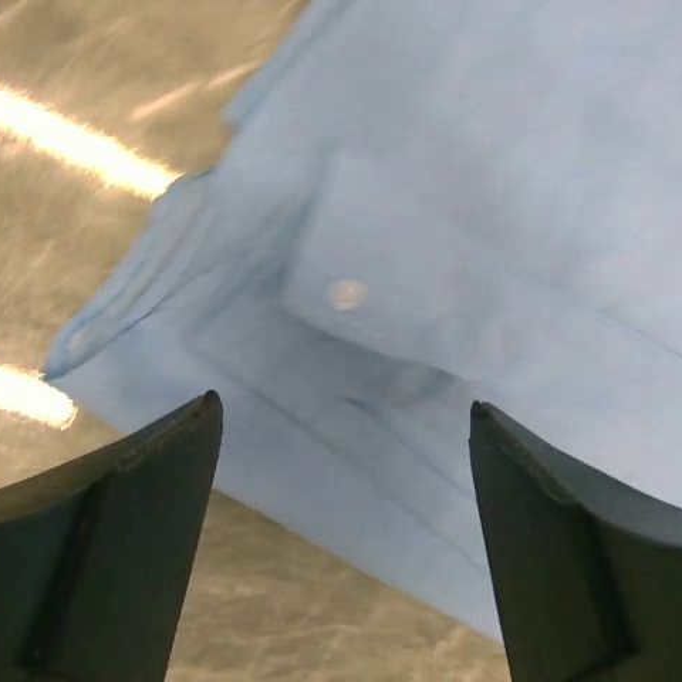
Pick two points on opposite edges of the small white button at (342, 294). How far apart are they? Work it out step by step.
Physical size ≈ 1.6 cm
Edges: (327, 294), (365, 294)
Size in the image = 365 - 327 = 38 px
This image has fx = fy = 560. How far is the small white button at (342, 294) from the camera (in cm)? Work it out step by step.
Distance = focal length * physical size / size in the image = 560 * 1.6 / 38 = 23.6 cm
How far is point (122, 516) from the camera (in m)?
0.092
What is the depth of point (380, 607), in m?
0.259
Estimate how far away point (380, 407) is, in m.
0.239
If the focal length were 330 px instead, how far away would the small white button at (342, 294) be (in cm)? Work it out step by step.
Distance = focal length * physical size / size in the image = 330 * 1.6 / 38 = 13.9 cm
